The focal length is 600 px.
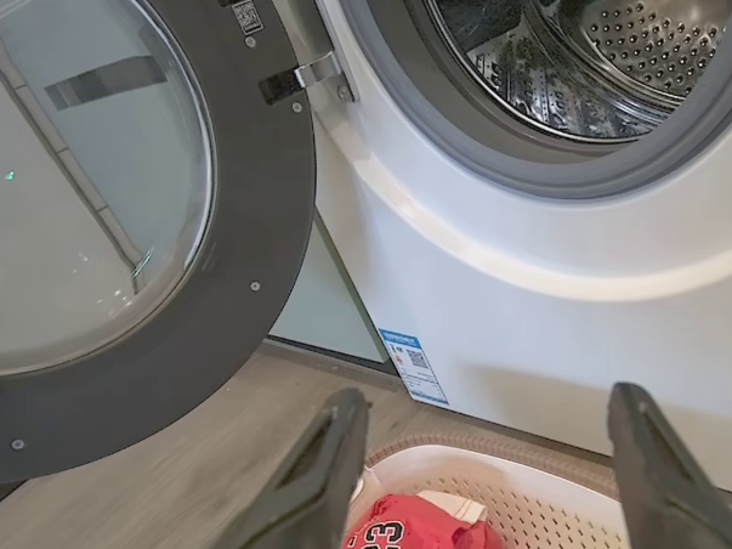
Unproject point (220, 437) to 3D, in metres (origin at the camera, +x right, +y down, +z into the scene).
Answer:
(-0.205, 0.236, 0.899)

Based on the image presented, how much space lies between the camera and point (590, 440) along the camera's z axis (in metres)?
0.572

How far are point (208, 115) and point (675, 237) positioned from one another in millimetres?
354

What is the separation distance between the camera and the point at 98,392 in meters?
0.484

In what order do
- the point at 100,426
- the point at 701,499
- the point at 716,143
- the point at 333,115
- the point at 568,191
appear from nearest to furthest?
the point at 701,499 < the point at 716,143 < the point at 568,191 < the point at 100,426 < the point at 333,115

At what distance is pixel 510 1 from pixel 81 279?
49.0 cm

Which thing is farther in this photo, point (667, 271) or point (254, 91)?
point (254, 91)

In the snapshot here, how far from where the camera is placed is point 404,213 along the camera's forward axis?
55.6 cm

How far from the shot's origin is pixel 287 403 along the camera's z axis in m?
0.904

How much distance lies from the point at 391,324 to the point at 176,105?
1.087ft

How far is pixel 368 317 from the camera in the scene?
0.733 metres

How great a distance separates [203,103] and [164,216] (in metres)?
0.089

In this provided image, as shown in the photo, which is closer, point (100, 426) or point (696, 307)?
point (696, 307)

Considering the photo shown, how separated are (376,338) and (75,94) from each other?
42.0 cm

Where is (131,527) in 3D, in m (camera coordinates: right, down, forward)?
(-0.293, 0.322, 0.801)

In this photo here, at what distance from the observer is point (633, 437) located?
0.084m

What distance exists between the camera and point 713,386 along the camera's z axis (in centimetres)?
41.9

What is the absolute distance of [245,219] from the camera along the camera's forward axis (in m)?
0.514

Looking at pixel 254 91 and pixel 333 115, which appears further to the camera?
pixel 333 115

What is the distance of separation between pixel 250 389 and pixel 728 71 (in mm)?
827

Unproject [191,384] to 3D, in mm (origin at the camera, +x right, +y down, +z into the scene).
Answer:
(-141, 92, 523)

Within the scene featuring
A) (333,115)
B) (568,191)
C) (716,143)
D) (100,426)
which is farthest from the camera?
(333,115)

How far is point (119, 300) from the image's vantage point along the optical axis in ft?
1.577
